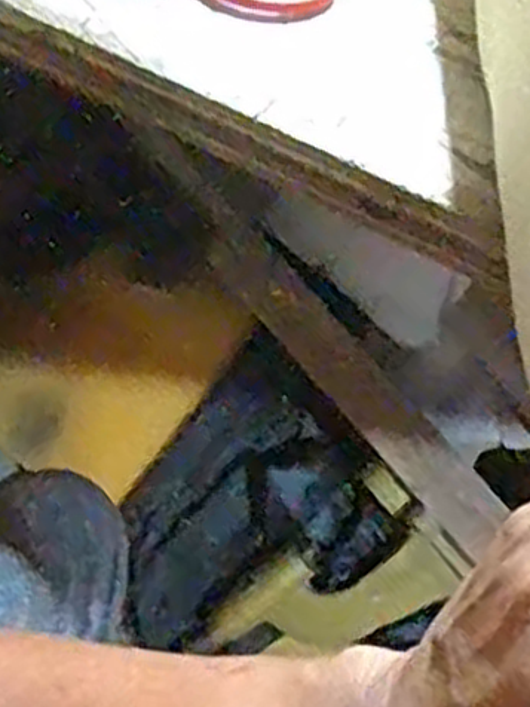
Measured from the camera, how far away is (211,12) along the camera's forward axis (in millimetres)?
612

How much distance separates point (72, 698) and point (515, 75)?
1.271 ft

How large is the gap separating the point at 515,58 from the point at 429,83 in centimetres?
7.2

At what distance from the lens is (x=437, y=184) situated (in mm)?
568

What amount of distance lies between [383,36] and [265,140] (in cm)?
11.3

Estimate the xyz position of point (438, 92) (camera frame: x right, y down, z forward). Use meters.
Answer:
(0.101, -0.152, 0.609)

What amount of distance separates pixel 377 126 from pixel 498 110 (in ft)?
0.211

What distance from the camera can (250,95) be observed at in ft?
1.904

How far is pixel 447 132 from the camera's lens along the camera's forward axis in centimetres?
58.8

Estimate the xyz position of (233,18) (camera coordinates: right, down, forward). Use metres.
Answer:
(-0.018, -0.200, 0.611)

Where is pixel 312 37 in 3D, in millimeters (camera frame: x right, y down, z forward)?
(28, -186, 608)

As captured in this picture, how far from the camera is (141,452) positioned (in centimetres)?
115.2

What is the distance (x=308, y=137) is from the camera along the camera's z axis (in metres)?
0.567

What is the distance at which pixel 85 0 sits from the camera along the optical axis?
603mm

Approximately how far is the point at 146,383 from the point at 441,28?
0.612 m

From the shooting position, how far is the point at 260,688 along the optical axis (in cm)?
29.0

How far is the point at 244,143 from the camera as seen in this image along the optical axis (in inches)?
23.04
